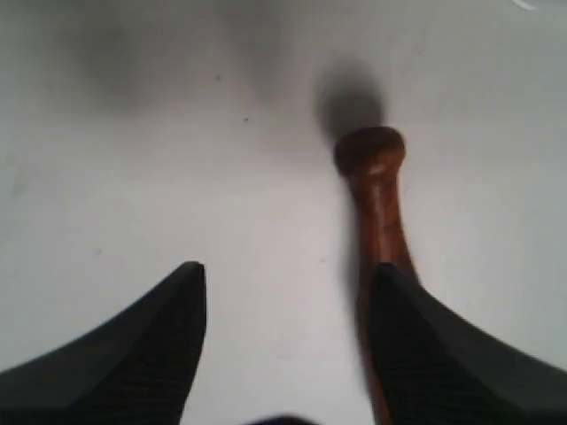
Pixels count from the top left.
Q: In this picture, how far from the camera is the pestle at (376, 209), in cm?
A: 15.7 cm
Q: How far apart, point to point, are the pestle at (376, 209) and pixel (212, 356), in cm?
A: 10.4 cm
Q: How far into the scene is pixel (327, 36), counting from the camera, in cm?
A: 14.9 cm
